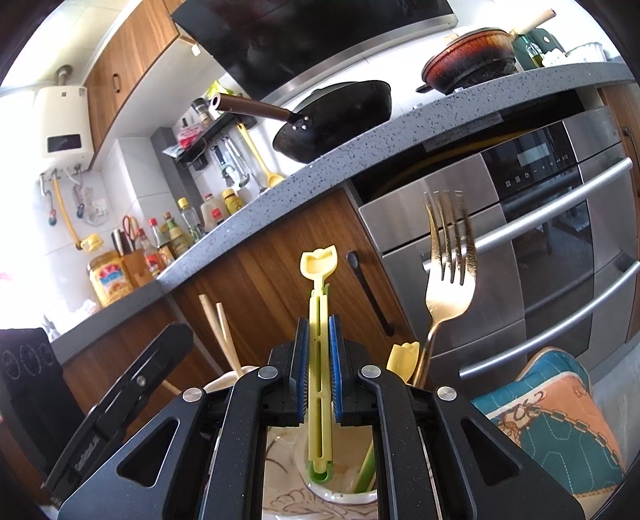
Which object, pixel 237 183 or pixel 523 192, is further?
pixel 237 183

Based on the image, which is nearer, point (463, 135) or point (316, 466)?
point (316, 466)

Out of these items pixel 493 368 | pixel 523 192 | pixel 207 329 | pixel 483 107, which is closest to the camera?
pixel 483 107

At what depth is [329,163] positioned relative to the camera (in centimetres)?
29.3

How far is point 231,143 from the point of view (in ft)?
2.808

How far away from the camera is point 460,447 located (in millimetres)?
42

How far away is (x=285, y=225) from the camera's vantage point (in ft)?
1.205

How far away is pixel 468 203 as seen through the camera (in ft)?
0.936

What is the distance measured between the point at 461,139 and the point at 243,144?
0.802 m

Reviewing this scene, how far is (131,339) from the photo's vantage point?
375 millimetres

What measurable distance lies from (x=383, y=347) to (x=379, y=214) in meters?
0.220

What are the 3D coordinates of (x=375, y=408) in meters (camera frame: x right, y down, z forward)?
(0.017, 0.045, 0.067)

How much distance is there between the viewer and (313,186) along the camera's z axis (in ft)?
1.012

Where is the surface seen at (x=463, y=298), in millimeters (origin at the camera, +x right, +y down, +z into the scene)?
(64, 15, 96)

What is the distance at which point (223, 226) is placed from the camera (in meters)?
0.366

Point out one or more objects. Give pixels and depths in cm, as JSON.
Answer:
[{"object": "oven", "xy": [520, 248], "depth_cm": 27.9}, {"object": "yellow-green plastic utensil", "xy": [320, 360], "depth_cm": 10.6}]

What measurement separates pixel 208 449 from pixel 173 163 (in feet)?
3.937

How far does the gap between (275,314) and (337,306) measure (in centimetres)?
11.8
